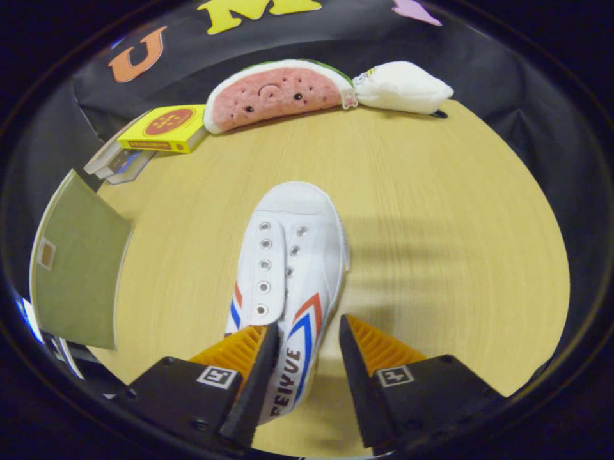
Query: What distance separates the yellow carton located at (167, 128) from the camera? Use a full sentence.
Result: The distance from the camera to the yellow carton located at (167, 128) is 0.340 metres.
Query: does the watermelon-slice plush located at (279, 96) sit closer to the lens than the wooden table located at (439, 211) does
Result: no
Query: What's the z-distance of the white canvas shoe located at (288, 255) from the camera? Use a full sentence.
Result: The z-distance from the camera to the white canvas shoe located at (288, 255) is 0.146 metres.
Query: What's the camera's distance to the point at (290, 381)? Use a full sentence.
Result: Measured from the camera, the point at (290, 381) is 0.095 metres away.
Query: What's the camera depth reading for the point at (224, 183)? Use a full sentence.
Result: The camera sees the point at (224, 183) at a depth of 0.280 metres.
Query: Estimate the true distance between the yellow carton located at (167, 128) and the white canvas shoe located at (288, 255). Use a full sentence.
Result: A string stretched from the yellow carton located at (167, 128) to the white canvas shoe located at (288, 255) would measure 0.477 metres.
